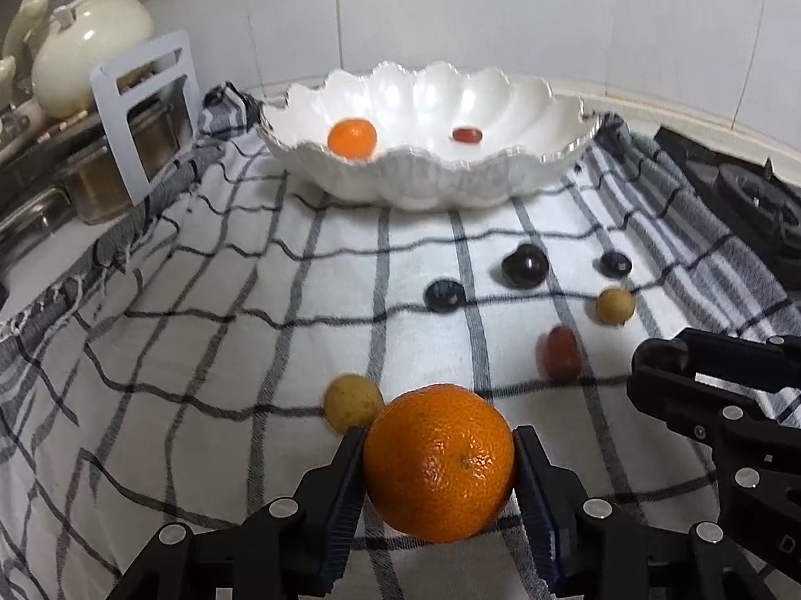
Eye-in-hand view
I'm trying to tell which is farther from the camera, the white scalloped bowl seen at column 537, row 135 or the checked cloth seen at column 156, row 392. -> the white scalloped bowl
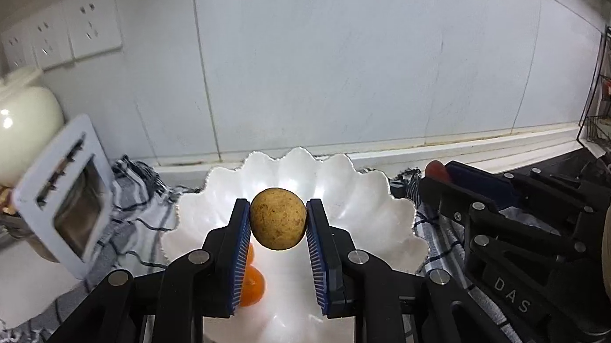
I'm trying to tell which is farther from the camera, the white scalloped bowl seen at column 286, row 330 or the small yellow fruit seen at column 277, row 212. -> the white scalloped bowl
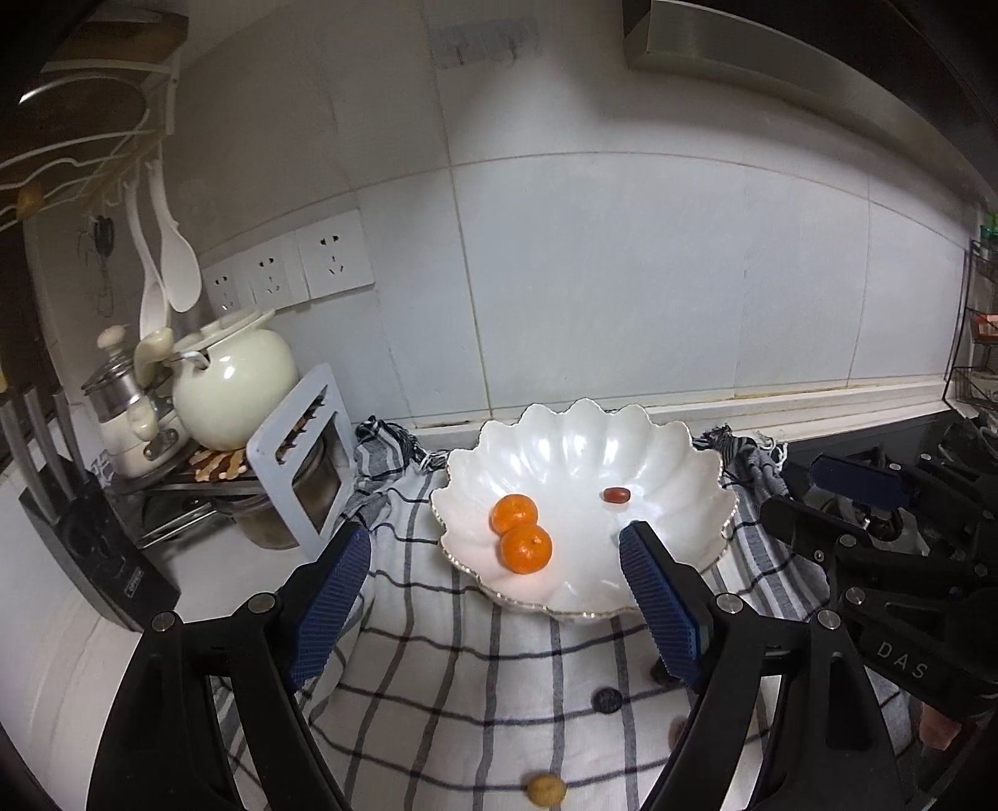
I'm trying to tell which is farther from the camera, the orange seen at column 524, row 547 or the white scalloped bowl seen at column 559, row 460. -> the white scalloped bowl
